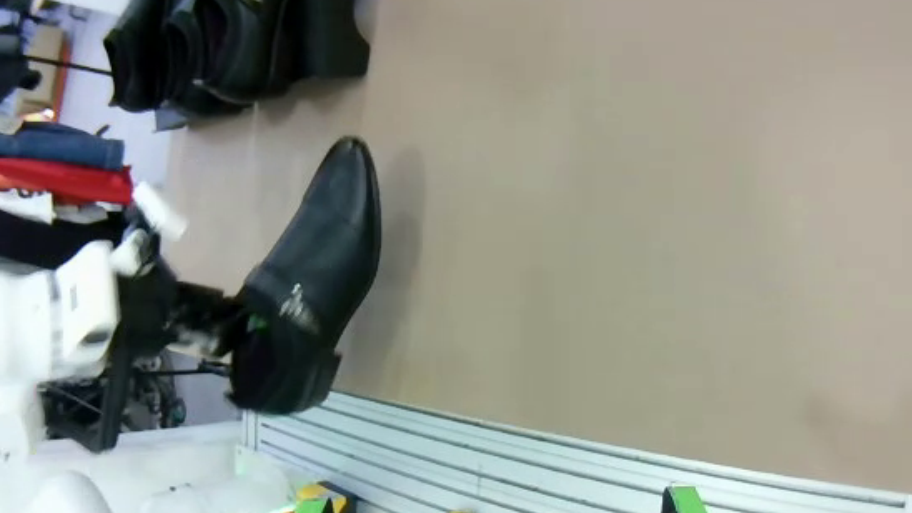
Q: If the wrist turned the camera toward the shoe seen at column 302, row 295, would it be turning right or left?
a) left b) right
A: a)
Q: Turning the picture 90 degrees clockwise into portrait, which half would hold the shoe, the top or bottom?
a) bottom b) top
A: b)
